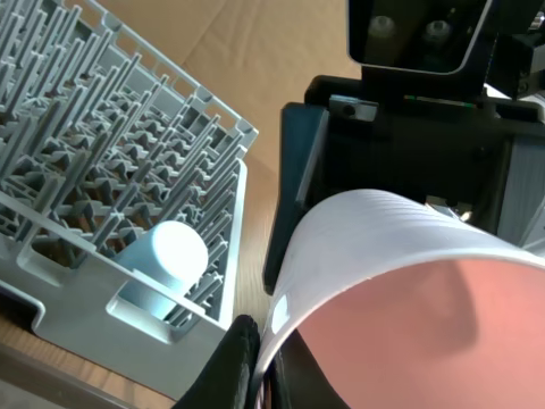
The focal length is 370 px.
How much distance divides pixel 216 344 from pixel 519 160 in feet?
0.809

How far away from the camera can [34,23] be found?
1.528ft

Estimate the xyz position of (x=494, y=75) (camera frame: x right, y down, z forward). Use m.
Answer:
(0.126, -0.073, 0.212)

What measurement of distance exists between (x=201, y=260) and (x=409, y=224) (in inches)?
10.04

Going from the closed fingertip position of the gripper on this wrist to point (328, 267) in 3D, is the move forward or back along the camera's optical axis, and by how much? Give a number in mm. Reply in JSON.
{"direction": "back", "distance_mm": 18}

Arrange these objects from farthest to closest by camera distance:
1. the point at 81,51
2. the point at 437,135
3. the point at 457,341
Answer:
the point at 81,51
the point at 437,135
the point at 457,341

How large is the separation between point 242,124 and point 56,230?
1.627ft

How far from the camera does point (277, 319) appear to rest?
7.6 centimetres

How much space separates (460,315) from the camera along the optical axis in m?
0.121

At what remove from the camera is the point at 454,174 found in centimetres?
15.8

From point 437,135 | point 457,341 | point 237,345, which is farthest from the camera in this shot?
point 437,135

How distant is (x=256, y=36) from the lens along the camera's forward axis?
783 millimetres

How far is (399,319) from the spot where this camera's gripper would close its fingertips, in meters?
0.059

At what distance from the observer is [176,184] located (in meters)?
0.531

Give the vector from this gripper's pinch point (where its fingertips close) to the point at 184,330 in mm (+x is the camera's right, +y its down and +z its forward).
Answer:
(-66, 66, 195)

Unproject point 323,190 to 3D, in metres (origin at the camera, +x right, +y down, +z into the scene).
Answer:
(0.023, -0.006, 0.169)

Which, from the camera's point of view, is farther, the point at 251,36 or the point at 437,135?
the point at 251,36

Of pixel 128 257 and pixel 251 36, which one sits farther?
pixel 251 36

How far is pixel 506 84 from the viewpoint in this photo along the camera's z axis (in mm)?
210

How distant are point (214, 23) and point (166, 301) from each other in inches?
26.00

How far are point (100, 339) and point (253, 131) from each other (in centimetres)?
49.5

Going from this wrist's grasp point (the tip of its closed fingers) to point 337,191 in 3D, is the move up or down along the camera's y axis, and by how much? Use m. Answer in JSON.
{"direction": "up", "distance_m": 0.040}

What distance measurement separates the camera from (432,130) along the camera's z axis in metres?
0.149

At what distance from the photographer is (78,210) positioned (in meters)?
0.381

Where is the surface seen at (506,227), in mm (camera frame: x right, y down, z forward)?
(77, 8, 123)

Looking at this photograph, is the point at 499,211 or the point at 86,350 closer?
the point at 499,211

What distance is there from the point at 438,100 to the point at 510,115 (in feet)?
0.092
